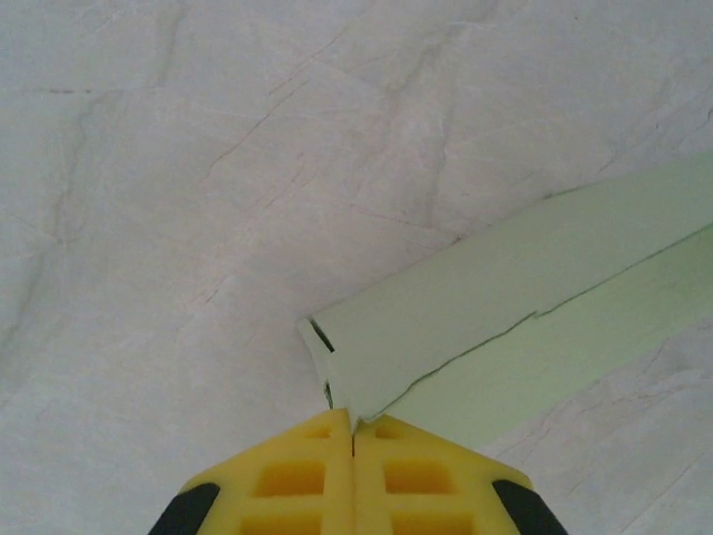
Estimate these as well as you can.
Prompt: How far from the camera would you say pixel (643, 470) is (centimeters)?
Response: about 24.2 cm

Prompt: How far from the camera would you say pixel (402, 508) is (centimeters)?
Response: about 5.8 cm

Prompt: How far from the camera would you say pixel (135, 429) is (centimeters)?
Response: about 20.0 cm

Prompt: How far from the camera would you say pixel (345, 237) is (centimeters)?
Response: about 21.8 cm

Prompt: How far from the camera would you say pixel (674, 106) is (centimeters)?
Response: about 24.9 cm

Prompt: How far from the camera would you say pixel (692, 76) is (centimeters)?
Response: about 25.1 cm

